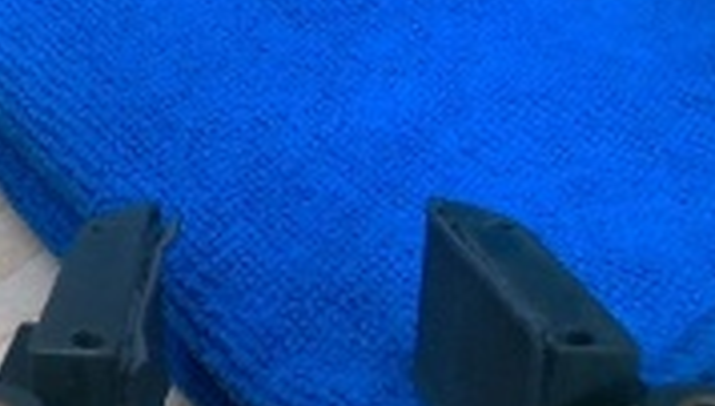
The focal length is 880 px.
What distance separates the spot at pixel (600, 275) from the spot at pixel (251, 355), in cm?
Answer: Straight line: 4.5 cm.
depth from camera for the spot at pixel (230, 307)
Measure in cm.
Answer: Roughly 9.7 cm from the viewpoint.
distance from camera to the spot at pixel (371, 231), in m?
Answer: I'd say 0.110 m.
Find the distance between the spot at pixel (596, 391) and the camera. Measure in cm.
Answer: Roughly 7.5 cm.
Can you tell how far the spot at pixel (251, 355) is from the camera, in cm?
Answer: It's 9.5 cm away.
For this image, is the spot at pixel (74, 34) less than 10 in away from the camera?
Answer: yes
